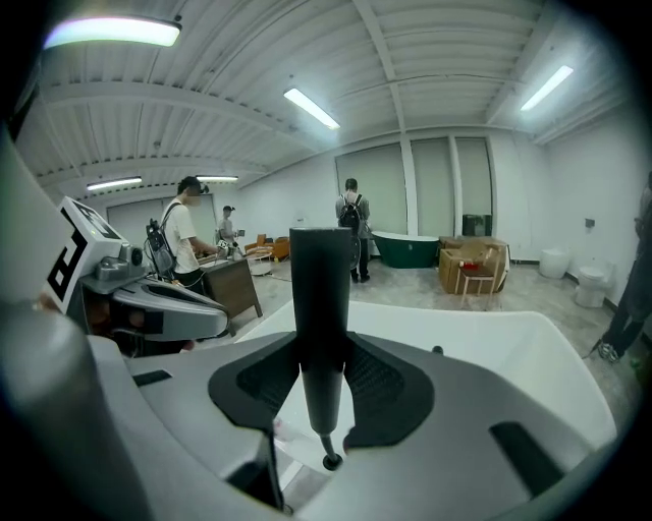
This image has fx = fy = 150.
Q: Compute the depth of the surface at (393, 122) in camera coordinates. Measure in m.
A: 2.28 m
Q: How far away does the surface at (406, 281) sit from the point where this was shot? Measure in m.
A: 2.22 m
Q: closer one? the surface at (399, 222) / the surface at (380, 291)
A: The surface at (380, 291)
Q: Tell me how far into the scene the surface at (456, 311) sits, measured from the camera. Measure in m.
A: 0.61 m
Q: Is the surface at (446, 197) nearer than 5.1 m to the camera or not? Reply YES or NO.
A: YES
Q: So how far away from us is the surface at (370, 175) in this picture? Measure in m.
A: 3.14 m
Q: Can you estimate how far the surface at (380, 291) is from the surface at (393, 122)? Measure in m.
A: 3.20 m
